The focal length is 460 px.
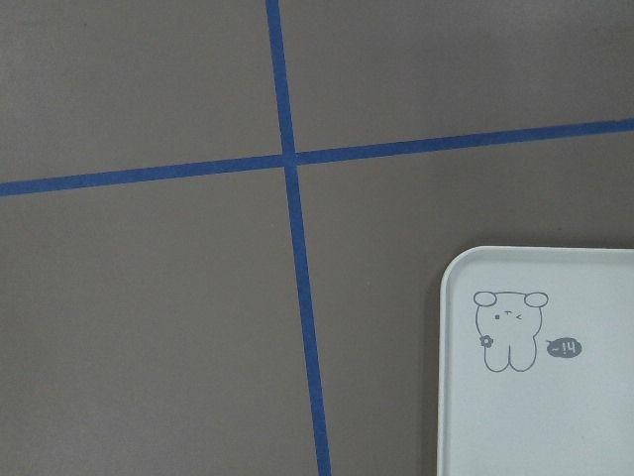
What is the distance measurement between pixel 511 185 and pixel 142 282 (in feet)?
0.981

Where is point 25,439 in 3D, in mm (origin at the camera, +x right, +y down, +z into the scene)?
(-221, 151, 347)

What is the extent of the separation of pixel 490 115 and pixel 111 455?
39.6 centimetres

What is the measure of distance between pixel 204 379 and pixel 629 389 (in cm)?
33.7

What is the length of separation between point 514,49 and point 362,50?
0.123 m

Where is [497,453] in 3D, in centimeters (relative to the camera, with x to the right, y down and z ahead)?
(14.2, 16.7, 36.2)

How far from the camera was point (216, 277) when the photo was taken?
0.355 metres

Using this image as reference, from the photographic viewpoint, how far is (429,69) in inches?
14.40

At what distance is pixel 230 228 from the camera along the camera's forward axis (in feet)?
1.169

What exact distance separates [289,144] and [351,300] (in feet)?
0.431

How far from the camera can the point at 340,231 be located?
361mm

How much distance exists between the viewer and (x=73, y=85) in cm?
35.2

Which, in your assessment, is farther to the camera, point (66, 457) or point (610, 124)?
point (610, 124)

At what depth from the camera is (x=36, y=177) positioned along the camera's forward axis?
35.0 cm

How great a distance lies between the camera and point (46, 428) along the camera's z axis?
0.348m

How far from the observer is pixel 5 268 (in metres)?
0.348

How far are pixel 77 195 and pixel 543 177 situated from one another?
1.196 feet

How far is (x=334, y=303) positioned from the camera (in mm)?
359

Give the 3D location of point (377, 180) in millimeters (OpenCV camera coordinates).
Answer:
(47, -47, 363)
